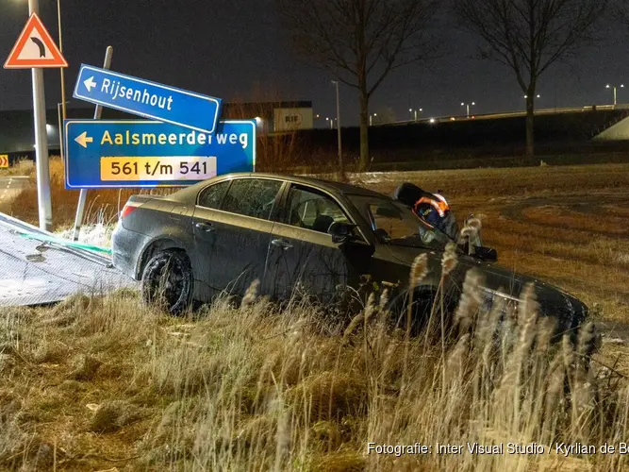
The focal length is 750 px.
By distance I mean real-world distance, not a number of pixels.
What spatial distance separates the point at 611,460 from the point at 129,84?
27.1 feet

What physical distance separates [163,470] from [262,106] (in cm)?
2895

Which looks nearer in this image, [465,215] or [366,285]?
[366,285]

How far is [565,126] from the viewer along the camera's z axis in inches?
2637

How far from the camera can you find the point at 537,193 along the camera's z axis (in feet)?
77.9

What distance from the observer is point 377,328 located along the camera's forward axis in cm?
523

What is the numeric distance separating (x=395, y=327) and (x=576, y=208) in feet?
49.2

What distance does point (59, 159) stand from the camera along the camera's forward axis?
110ft

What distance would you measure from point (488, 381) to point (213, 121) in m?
6.75

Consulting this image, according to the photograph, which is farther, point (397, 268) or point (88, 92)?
point (88, 92)

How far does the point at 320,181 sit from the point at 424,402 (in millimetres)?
3197

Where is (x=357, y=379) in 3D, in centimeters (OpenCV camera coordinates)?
(28, 91, 481)

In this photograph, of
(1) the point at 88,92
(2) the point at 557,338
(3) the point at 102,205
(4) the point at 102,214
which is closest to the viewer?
(2) the point at 557,338

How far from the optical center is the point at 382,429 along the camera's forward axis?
145 inches

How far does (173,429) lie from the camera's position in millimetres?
3938

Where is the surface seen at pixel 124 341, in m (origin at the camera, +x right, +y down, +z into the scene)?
(-1.49, 0.82, 5.86)

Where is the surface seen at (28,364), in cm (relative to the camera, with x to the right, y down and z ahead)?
(-197, 89, 518)

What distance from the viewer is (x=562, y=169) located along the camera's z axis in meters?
30.6

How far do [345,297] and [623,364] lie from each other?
87.7 inches

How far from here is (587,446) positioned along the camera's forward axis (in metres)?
3.91

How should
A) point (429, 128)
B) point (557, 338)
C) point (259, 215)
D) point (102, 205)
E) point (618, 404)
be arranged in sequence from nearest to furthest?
point (618, 404), point (557, 338), point (259, 215), point (102, 205), point (429, 128)

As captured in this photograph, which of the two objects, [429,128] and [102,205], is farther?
[429,128]

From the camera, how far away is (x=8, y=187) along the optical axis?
1180 inches
